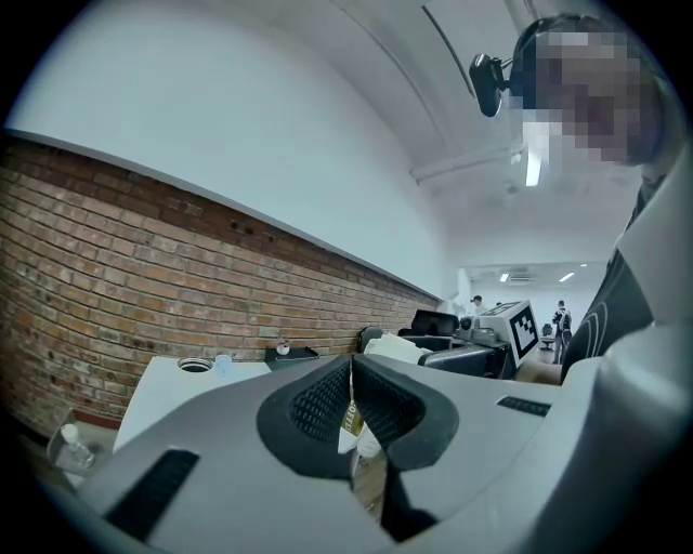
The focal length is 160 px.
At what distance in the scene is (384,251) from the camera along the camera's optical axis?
1.255m

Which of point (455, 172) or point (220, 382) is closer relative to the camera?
point (220, 382)

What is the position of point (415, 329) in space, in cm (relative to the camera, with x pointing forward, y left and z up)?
(106.9, -47.6, -38.0)

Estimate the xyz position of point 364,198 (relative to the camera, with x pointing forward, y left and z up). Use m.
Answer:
(1.084, -0.119, 0.543)

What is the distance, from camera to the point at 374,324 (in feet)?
4.528

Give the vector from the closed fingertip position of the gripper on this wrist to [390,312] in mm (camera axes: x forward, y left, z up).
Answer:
(1463, -418, -311)

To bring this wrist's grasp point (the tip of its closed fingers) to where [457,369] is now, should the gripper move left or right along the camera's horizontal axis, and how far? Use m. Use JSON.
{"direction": "right", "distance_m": 0.101}

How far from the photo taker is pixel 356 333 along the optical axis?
3.996ft

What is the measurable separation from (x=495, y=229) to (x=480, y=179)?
1027 millimetres

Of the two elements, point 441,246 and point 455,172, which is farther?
point 441,246

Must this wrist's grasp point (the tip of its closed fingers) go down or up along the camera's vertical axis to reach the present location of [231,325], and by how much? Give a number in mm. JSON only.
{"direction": "down", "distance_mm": 170}

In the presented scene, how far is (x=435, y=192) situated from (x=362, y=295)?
2304 millimetres

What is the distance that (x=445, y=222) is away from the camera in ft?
9.335

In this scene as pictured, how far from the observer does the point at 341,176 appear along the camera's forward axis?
0.929m

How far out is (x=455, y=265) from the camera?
270.0 cm

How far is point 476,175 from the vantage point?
5.776ft

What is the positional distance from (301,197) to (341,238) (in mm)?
318

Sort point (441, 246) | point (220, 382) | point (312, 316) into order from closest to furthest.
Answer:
point (220, 382), point (312, 316), point (441, 246)

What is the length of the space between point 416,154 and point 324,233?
75.99 inches

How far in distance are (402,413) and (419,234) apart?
1998 mm

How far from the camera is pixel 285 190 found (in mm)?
678

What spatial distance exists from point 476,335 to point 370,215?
3.550 feet

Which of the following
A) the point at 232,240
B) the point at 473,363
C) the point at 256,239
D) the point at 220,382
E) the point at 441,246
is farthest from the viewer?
the point at 441,246

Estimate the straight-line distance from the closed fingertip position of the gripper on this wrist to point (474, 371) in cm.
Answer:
13.5

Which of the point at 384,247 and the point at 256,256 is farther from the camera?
the point at 384,247

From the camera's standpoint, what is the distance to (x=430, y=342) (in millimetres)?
227

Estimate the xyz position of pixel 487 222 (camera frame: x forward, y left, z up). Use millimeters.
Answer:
(2354, -2545, 969)
